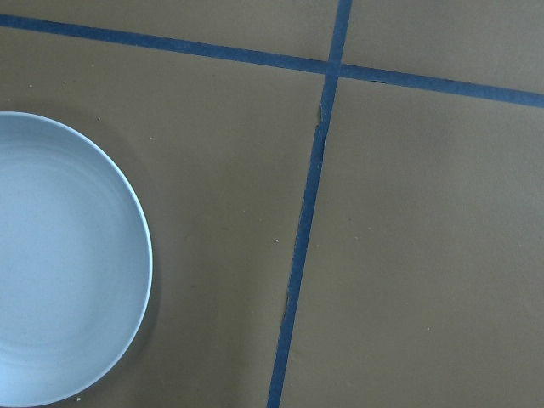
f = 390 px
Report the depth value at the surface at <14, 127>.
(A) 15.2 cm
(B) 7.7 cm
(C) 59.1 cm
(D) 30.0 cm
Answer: (D) 30.0 cm
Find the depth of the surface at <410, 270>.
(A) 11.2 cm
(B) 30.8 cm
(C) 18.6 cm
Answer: (B) 30.8 cm
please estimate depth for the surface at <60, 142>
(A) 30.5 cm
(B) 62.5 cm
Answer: (A) 30.5 cm
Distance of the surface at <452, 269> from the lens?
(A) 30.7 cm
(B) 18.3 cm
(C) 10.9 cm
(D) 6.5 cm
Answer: (A) 30.7 cm
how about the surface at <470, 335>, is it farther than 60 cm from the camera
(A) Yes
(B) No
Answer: (B) No
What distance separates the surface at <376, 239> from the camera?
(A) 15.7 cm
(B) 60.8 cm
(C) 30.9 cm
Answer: (C) 30.9 cm
